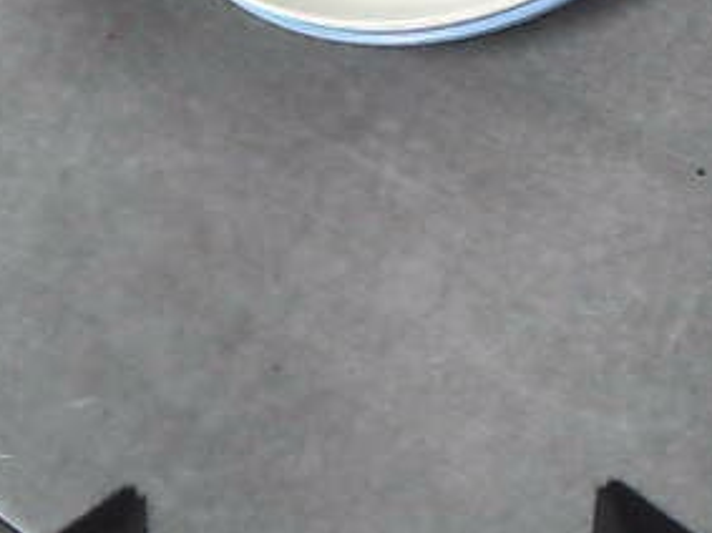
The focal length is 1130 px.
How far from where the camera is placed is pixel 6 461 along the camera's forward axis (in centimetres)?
34.8

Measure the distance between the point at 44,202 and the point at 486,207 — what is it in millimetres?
146

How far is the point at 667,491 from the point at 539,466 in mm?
32

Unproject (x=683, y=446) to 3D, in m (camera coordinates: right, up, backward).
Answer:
(0.080, -0.044, -0.278)

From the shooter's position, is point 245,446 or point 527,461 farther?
point 245,446

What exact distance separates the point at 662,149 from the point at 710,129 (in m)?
0.013

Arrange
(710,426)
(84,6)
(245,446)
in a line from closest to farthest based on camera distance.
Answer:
(710,426) < (245,446) < (84,6)

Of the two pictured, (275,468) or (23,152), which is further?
(23,152)

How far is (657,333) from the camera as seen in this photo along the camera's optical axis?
0.286 m

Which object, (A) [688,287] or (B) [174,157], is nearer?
(A) [688,287]

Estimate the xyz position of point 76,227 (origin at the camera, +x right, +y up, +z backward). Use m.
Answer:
(-0.088, 0.012, -0.358)

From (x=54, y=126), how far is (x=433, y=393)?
0.515 feet

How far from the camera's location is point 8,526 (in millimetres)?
346

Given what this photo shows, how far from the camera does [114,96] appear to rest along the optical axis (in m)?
0.363

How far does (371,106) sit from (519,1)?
5.7 centimetres

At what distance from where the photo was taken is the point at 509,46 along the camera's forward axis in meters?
0.317

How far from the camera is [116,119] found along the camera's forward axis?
361mm

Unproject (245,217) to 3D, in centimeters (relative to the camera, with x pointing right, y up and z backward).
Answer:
(-3.3, 1.5, -33.7)

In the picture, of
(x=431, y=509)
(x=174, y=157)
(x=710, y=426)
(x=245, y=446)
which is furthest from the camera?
(x=174, y=157)

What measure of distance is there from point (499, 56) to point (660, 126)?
0.165ft

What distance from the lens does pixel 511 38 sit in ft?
1.042

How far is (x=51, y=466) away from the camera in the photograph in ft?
1.124

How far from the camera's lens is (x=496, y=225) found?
0.307 meters
